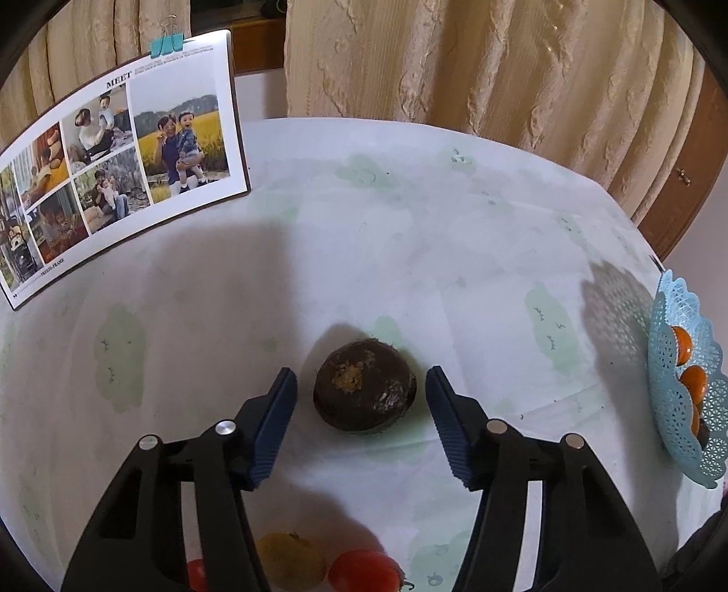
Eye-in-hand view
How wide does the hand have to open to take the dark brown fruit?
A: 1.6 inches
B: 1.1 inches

A: 1.6 inches

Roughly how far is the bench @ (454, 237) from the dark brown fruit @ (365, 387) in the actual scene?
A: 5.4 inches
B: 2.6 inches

A: 5.4 inches

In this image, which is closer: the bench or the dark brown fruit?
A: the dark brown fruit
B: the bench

A: the dark brown fruit

